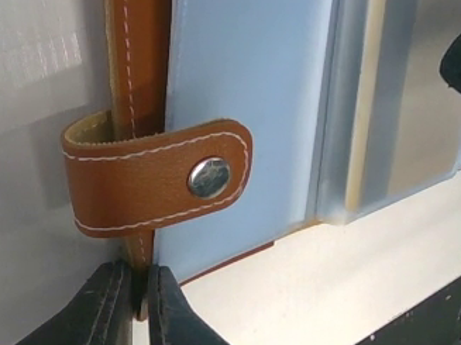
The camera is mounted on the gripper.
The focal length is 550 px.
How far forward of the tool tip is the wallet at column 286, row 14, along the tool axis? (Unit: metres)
~0.035m
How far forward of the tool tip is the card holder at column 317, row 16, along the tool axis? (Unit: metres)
~0.042m
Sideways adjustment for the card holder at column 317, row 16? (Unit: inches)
right: 1.7in
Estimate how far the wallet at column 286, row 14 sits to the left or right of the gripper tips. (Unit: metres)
right: 0.034m
